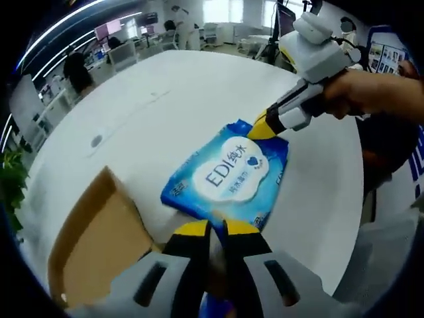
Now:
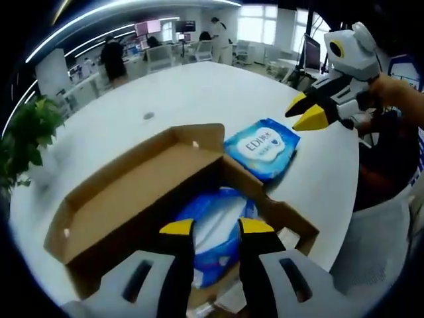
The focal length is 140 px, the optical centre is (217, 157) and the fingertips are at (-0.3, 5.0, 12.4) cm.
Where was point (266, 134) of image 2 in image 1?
[238, 148]
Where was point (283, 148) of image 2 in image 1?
[266, 170]
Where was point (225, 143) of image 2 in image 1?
[172, 180]
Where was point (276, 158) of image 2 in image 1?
[258, 190]
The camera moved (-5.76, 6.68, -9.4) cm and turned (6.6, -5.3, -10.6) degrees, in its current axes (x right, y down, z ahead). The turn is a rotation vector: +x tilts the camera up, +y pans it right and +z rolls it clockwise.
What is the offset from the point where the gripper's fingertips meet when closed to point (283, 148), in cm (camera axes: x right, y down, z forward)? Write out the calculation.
Match in image 1: (266, 170)
Lens distortion: small
Corrected for the turn = (266, 170) rotated by (-6.6, 5.3, 10.6) degrees = (277, 198)
Parallax in y = 198 - 148 = 50 px
Pixels from centre = 198 - 157 = 41 px
Depth = (focal length × move down - pixels from centre × move ahead) / parallax = (140 × 6.68 - 41 × (-9.4)) / 50 = (935.2 - (-385.4)) / 50 = 1320.6 / 50 = 26.4 cm
Right of the camera ≈ 13.5 cm
Down from the camera ≈ -1.9 cm
Offset = (right, down, depth) - fingertips = (13.5, -1.9, 26.4) - (-0.3, 5.0, 12.4) = (13.8, -6.9, 14.0) cm
If I closed now, would that point be between the fingertips? no
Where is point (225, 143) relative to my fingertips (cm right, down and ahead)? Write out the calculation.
Match in image 1: (172, 180)
Lens distortion: small
Corrected for the turn = (172, 180) rotated by (-6.6, 5.3, 10.6) degrees = (180, 188)
Parallax in x = 180 - 225 = -45 px
Pixels from centre = 180 - 217 = -37 px
Depth = (focal length × move right - pixels from centre × move ahead) / parallax = (140 × (-5.76) - (-37) × (-9.4)) / (-45) = (-806.4 - 347.8) / (-45) = -1154.2 / (-45) = 25.6 cm
Right of the camera = (x - centre x) × depth / focal length = (225 - 217) × 25.6 / 140 = 1.5 cm
Down from the camera = (y - centre y) × depth / focal length = (143 - 157) × 25.6 / 140 = -2.6 cm
Offset = (right, down, depth) - fingertips = (1.5, -2.6, 25.6) - (-0.3, 5.0, 12.4) = (1.8, -7.6, 13.2) cm
If I closed now, would that point be between the fingertips? no
